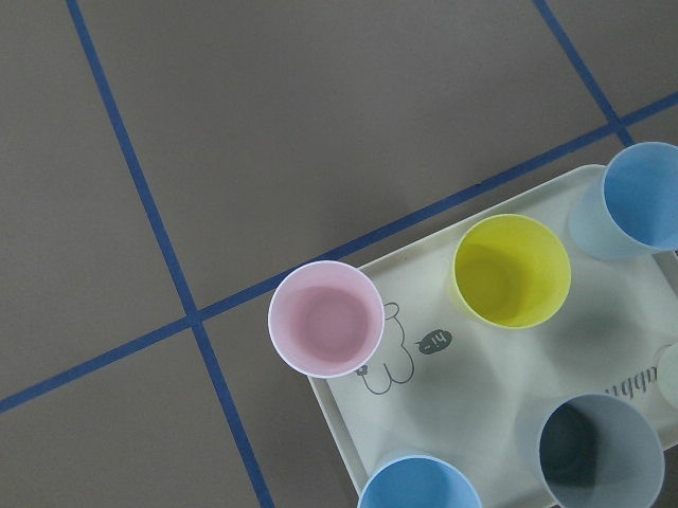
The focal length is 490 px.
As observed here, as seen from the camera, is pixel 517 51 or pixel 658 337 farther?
pixel 517 51

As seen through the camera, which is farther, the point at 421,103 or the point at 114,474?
the point at 421,103

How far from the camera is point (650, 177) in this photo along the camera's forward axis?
0.352 metres

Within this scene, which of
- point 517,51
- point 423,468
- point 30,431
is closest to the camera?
point 423,468

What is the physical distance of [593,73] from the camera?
0.432 meters

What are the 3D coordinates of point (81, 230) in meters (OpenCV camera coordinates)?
(-0.222, -0.023, 0.423)

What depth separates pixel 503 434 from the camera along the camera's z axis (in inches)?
14.65

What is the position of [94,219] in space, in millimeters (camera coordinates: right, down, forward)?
(-211, -32, 424)

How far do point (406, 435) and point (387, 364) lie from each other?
54 mm

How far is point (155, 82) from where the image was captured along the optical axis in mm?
449

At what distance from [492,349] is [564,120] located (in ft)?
0.684

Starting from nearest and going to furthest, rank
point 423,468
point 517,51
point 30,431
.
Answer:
1. point 423,468
2. point 30,431
3. point 517,51

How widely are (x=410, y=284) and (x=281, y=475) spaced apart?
17.8 centimetres

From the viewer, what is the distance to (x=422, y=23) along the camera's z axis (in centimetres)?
45.0

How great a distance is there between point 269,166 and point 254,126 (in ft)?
0.133

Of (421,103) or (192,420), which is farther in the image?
(421,103)

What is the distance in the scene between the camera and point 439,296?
395 millimetres

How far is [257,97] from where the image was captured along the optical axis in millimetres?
442

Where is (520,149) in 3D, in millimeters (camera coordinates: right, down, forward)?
(155, -92, 420)

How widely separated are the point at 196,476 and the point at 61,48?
1.324 ft

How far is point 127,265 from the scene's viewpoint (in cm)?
41.5

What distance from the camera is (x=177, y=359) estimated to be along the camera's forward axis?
0.396 metres

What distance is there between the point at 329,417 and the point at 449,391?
0.094 metres
